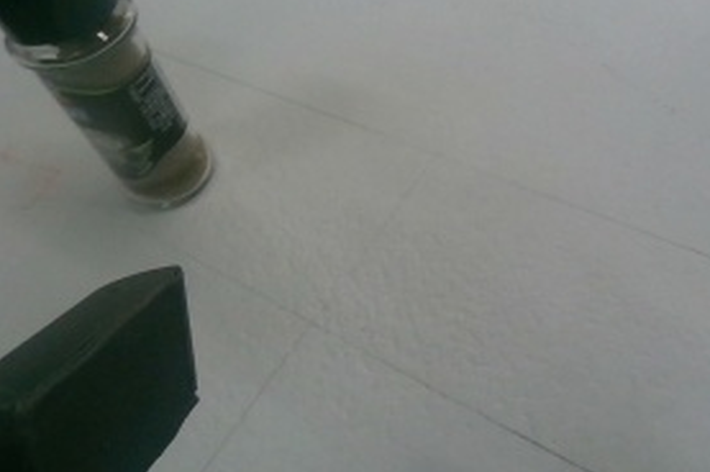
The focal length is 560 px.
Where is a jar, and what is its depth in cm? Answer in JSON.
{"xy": [108, 91], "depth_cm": 18.8}
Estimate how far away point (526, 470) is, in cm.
17.0
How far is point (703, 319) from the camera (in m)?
0.193
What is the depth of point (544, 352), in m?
0.191
